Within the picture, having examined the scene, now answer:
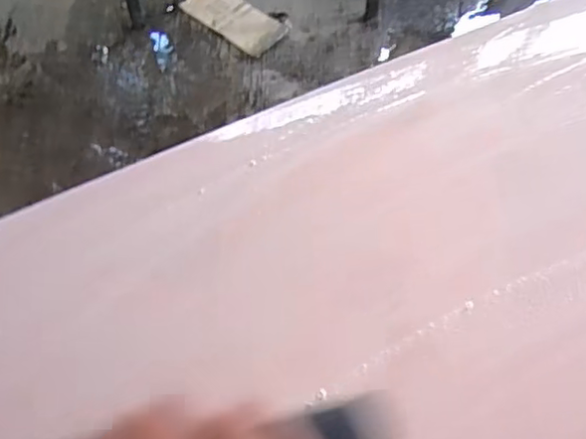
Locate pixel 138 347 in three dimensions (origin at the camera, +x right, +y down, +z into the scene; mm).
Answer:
(-97, 81, 397)

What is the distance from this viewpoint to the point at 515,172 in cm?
47.6

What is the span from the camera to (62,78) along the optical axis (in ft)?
3.76

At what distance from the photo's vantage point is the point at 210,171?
0.48m

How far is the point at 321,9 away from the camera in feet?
4.07

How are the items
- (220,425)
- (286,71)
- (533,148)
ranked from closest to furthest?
(220,425) < (533,148) < (286,71)

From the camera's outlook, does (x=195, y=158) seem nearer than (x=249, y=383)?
No

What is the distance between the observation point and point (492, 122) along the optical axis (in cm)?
50.0

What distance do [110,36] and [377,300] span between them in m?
0.98

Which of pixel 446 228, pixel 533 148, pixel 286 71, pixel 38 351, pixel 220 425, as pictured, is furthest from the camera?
pixel 286 71

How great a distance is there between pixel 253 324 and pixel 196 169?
0.14 m

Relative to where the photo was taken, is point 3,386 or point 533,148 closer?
point 3,386

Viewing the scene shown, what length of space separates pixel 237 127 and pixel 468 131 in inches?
7.06

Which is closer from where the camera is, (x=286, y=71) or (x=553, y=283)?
(x=553, y=283)

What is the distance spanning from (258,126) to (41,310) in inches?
8.25

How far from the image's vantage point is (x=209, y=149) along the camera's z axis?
0.49 metres

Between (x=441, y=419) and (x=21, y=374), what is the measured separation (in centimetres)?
25.6

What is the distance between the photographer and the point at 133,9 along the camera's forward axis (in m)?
1.21

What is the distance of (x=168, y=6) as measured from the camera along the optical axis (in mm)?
1261

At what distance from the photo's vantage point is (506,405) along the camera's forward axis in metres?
0.37

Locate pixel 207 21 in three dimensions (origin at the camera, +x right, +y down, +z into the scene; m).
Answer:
(-0.161, -0.374, 1.224)

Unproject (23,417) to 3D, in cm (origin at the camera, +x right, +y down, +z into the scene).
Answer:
(-15.9, 11.7, 37.2)

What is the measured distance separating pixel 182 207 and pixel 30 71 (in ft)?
2.78
